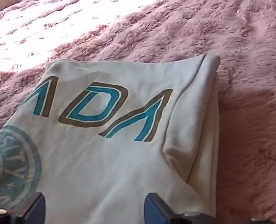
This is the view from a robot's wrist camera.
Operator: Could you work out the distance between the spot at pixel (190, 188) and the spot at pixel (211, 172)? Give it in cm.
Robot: I'd say 3.4cm.
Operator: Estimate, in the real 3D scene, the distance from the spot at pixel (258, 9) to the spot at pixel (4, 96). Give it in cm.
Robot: I'd say 53.2cm.
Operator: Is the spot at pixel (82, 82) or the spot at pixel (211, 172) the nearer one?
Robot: Should be the spot at pixel (211, 172).
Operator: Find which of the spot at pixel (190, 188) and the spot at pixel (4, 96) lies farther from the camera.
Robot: The spot at pixel (4, 96) is more distant.
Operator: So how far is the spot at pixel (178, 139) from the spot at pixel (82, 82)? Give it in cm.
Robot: Around 19.8cm, point to point.
